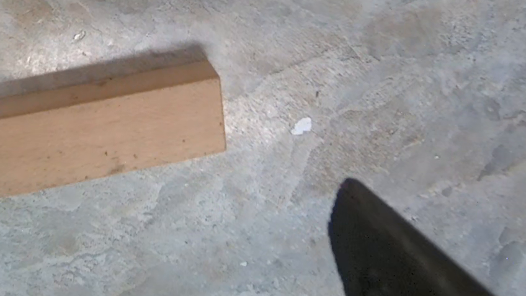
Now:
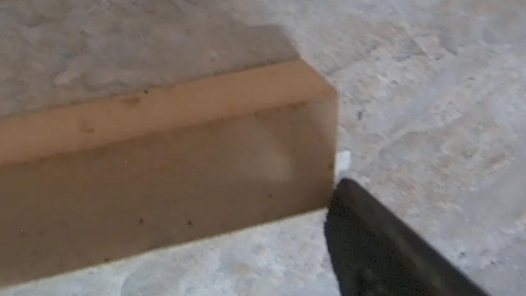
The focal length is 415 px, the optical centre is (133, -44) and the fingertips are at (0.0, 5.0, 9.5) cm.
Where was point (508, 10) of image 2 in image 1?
[413, 35]
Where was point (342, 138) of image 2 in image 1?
[305, 108]
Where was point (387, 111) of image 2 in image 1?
[335, 93]
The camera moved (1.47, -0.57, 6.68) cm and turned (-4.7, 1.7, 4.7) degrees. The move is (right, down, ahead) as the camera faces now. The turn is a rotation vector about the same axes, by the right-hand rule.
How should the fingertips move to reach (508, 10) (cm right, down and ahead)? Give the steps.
Match in image 1: (413, 35)
Lens distortion: small
Without the rotation = (413, 35) rotated by (4.7, -1.7, -4.7) degrees = (397, -23)
Disparity in x = 397 - 508 = -111 px
Pixels from centre = 397 - 133 = 264 px
Depth = (focal length · move right - pixels from centre · move ahead) / disparity = (415 · 1.47 - 264 · 6.68) / (-111) = (610.05 - 1763.52) / (-111) = -1153.47 / (-111) = 10.4 cm
Right of the camera ≈ 9.4 cm
Down from the camera ≈ 1.2 cm
From the fingertips = (right, down, depth) - fingertips = (9.4, 1.2, 10.4) - (0.0, 5.0, 9.5) = (9.4, -3.8, 0.9) cm
If I closed now, would that point be between the fingertips? no
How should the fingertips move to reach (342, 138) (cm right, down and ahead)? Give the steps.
Match in image 1: (305, 108)
Lens distortion: small
Without the rotation = (305, 108) rotated by (4.7, -1.7, -4.7) degrees = (297, 56)
Disparity in y = 56 - 138 = -82 px
Pixels from centre = 56 - (-44) = 100 px
Depth = (focal length · move down - pixels from centre · move ahead) / disparity = (415 · (-0.57) - 100 · 6.68) / (-82) = (-236.55 - 668) / (-82) = -904.55 / (-82) = 11.0 cm
Right of the camera ≈ 5.6 cm
Down from the camera ≈ 4.5 cm
From the fingertips = (right, down, depth) - fingertips = (5.6, 4.5, 11.0) - (0.0, 5.0, 9.5) = (5.6, -0.5, 1.5) cm
If I closed now, would that point be between the fingertips? no
